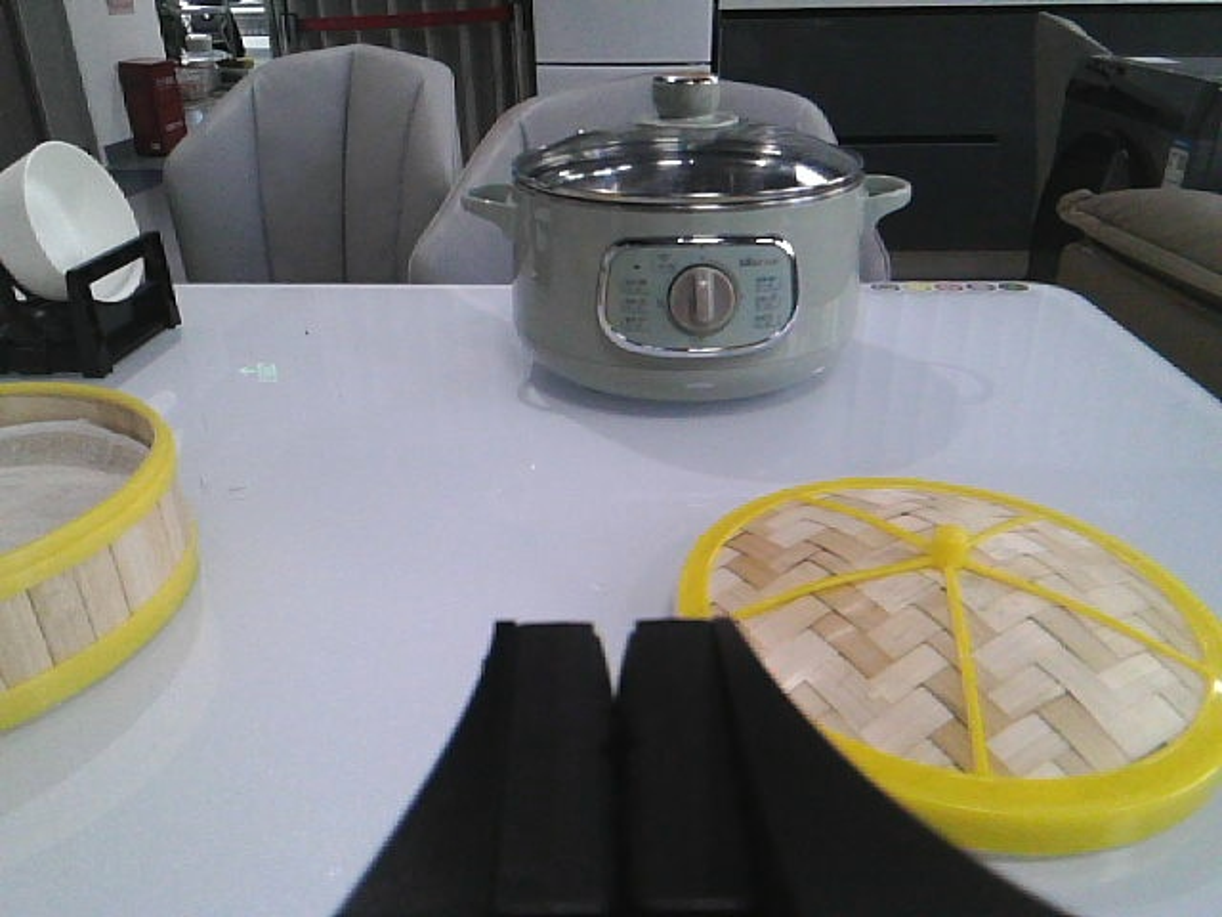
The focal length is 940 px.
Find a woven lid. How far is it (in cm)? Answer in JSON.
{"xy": [1007, 667], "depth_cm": 34.1}
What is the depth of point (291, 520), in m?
0.502
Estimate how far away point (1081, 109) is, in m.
2.043
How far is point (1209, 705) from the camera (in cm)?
33.7
